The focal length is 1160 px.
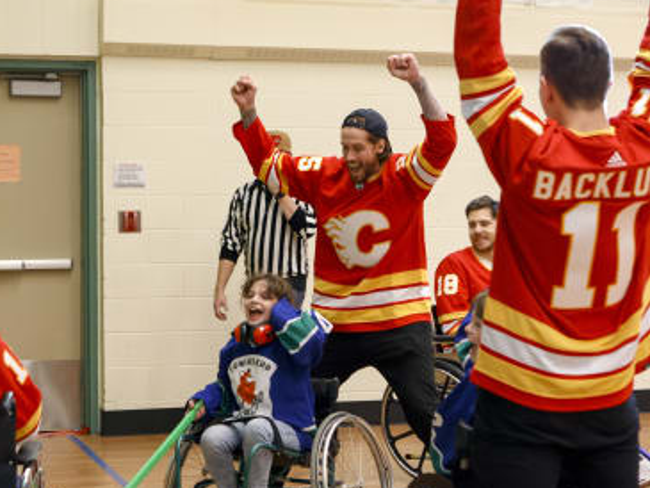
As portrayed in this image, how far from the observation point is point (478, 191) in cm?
641

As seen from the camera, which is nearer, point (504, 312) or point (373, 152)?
point (504, 312)

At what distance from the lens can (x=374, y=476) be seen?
3683 millimetres

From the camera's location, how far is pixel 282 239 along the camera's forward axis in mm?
5374

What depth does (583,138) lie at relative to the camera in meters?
1.99

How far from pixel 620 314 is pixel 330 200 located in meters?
1.81

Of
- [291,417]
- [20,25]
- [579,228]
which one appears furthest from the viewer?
[20,25]

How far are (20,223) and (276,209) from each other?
1.48 metres

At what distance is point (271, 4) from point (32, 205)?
63.4 inches

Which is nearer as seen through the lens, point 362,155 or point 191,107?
point 362,155

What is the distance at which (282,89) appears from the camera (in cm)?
612

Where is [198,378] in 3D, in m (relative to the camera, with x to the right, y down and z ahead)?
(-0.66, 0.70, 6.02)

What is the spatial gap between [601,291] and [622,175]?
0.67 ft

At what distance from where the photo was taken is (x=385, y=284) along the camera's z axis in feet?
12.2

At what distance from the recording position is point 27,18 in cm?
579

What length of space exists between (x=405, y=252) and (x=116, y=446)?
2.50m

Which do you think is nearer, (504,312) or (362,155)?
(504,312)

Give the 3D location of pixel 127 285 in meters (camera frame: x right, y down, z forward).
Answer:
(-1.01, 0.21, 5.96)

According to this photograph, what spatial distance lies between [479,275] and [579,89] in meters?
3.01

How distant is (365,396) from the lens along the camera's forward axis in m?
6.26

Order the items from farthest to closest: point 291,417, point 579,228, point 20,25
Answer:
point 20,25 → point 291,417 → point 579,228

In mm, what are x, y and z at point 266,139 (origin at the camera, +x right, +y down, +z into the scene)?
(-193, -343, 3824)

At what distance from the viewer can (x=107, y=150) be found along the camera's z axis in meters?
5.91
